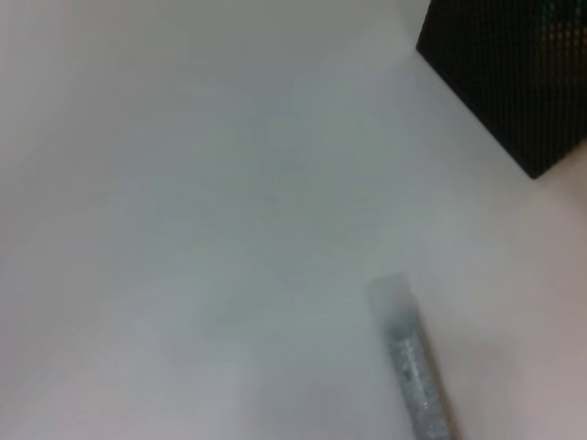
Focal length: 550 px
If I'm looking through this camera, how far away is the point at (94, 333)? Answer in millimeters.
About 203 mm.

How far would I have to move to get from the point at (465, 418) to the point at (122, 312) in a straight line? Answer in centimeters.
About 12.7 cm.

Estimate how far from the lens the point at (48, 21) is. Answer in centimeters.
About 23.5 cm.

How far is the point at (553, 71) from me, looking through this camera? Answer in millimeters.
About 165 mm.

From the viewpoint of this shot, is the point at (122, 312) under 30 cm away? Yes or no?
Yes.

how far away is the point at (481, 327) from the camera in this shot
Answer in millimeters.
About 199 mm.

